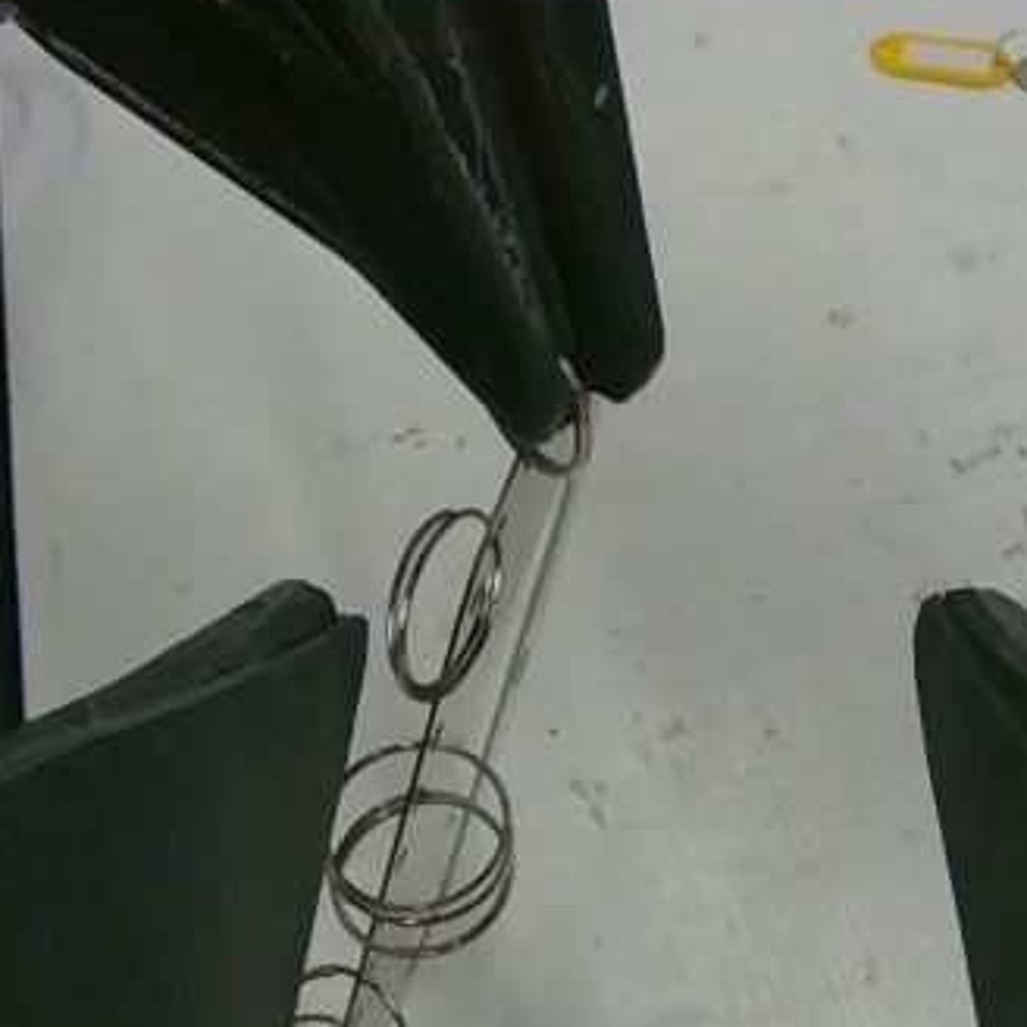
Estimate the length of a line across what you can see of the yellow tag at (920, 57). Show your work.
True span ≈ 4.8 cm
Opposite edges: (871, 52), (1008, 66)
Span in the image = √((1008 - 871)² + (66 - 52)²) = 138 px
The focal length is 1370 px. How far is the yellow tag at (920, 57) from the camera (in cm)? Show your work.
Depth = focal length × true span / span in the image = 1370 × 4.8 / 138 = 47.7 cm
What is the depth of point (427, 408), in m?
0.388
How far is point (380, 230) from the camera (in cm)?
13.3
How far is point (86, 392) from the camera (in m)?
0.396
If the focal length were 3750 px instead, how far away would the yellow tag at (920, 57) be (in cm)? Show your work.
Depth = focal length × true span / span in the image = 3750 × 4.8 / 138 = 130.4 cm
